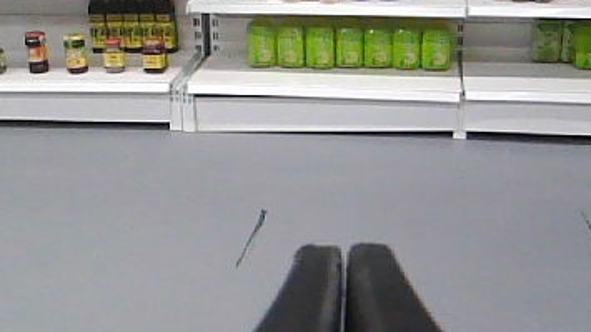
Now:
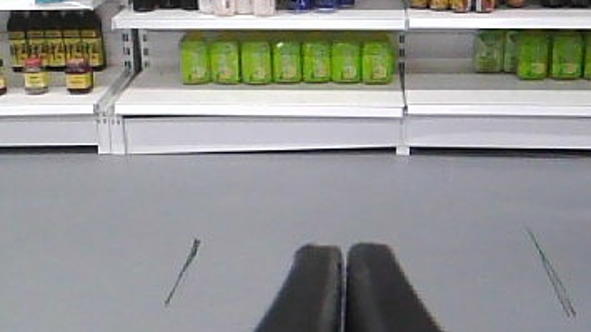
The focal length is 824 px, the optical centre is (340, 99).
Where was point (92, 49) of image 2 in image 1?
[166, 32]
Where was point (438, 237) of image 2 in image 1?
[493, 216]
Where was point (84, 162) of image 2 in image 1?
[156, 138]
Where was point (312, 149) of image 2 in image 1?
[371, 131]
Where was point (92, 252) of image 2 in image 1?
[167, 218]
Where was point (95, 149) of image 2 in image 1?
[167, 126]
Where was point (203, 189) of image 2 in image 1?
[269, 165]
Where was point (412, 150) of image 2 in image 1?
[469, 135]
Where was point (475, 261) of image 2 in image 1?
[528, 238]
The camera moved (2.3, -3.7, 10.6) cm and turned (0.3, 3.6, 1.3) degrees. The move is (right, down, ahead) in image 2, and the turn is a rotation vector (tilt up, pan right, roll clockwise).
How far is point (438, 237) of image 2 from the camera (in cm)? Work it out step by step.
Same point in image 1: (493, 216)
Lens distortion: small
Without the rotation = (493, 216) rotated by (-0.3, -3.6, -1.3) degrees = (443, 216)
Parallax in y = 216 - 237 = -21 px
Pixels from centre = 216 - 99 = 117 px
Depth = (focal length * move down - pixels from centre * move ahead) / parallax = (824 * (-3.7) - 117 * 10.6) / (-21) = (-3048.8 - 1240.2) / (-21) = -4289 / (-21) = 204.2 cm
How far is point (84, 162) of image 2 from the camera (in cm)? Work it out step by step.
Same point in image 1: (156, 138)
Lens distortion: small
Without the rotation = (156, 138) rotated by (-0.3, -3.6, -1.3) degrees = (102, 148)
Parallax in x = 102 - 84 = 18 px
Pixels from centre = 102 - 340 = -238 px
Depth = (focal length * move right - pixels from centre * move ahead) / parallax = (824 * 2.3 - (-238) * 10.6) / 18 = (1895.2 - (-2522.8)) / 18 = 4418 / 18 = 245.4 cm
